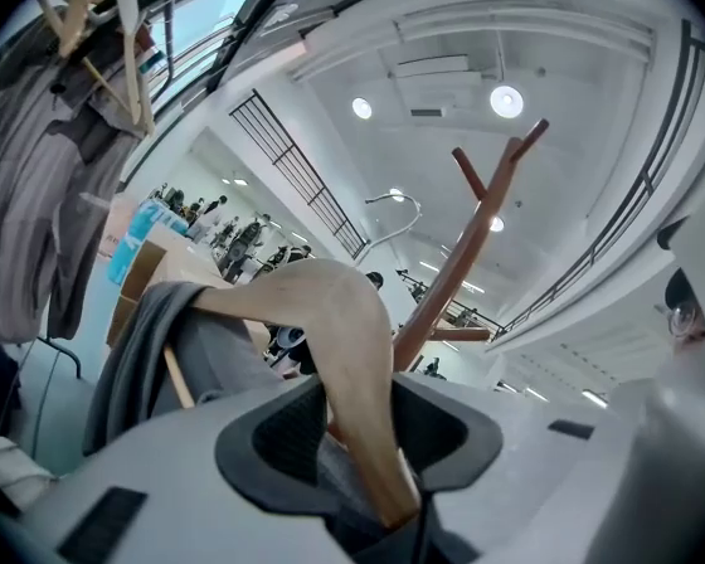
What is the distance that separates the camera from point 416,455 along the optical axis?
67 mm

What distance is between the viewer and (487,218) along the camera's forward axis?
0.223 m

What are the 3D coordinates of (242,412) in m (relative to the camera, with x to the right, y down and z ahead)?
(-0.038, 0.045, 0.053)

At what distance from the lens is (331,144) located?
439.6 centimetres

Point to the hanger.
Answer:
(330, 339)

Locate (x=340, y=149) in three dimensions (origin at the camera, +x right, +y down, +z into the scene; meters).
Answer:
(-0.344, -3.677, 4.648)

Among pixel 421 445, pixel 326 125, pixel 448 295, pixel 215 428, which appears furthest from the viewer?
pixel 326 125

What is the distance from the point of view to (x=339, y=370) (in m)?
0.089

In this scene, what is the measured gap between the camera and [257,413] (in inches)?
2.12

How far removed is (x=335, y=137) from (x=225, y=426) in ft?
19.095

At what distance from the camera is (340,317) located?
9.7 cm

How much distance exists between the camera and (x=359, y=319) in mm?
97

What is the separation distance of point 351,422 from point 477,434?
59 millimetres

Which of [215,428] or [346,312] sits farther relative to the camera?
[346,312]

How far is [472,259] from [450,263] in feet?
0.116

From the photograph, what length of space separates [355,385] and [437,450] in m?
0.046

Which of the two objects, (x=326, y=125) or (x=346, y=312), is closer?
(x=346, y=312)

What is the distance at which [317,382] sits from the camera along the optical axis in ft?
0.280

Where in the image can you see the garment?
[146,344]
